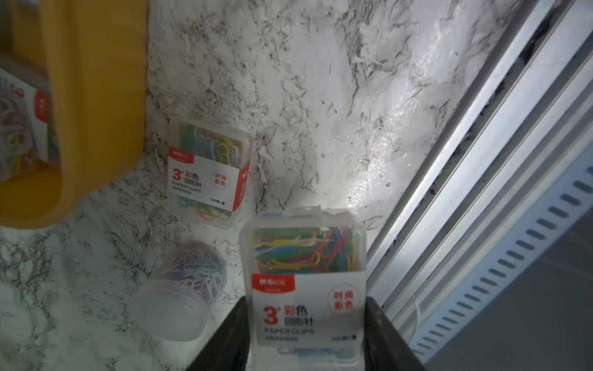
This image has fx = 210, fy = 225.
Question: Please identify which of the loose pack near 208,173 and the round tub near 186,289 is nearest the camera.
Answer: The loose pack

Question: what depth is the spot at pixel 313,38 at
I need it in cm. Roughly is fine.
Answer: ~13 centimetres

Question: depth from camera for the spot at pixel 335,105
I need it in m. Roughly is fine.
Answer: ~0.14 metres

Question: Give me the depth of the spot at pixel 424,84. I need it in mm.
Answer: ~135 millimetres

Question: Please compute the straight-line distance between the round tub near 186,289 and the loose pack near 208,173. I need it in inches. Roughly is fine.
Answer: ~4 inches

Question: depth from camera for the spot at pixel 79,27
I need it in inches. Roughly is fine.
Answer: ~4 inches

